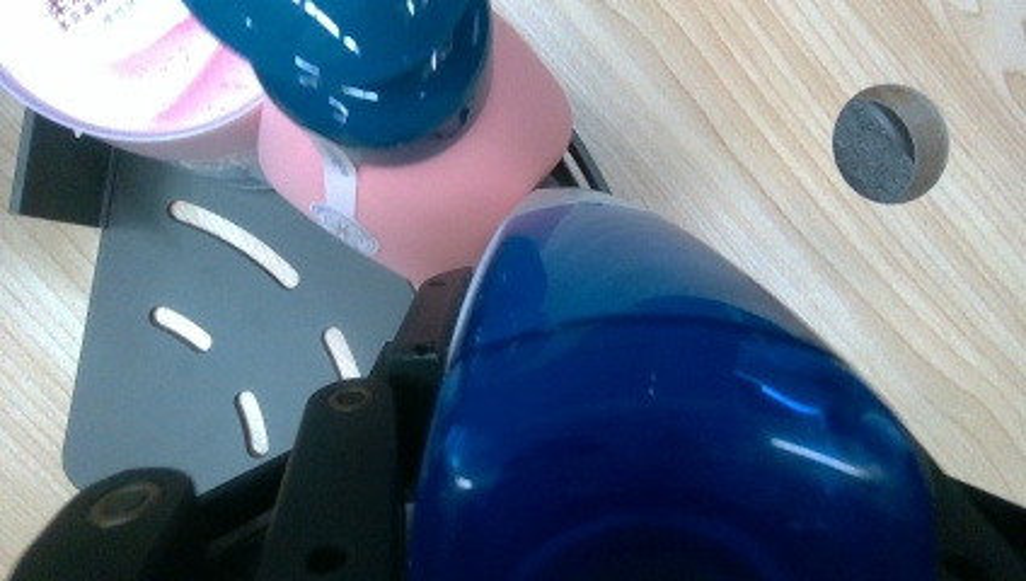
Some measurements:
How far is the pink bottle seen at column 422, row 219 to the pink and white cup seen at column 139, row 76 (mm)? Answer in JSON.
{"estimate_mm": 87}
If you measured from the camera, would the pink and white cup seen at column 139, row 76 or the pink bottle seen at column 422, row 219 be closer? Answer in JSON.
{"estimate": "pink bottle"}
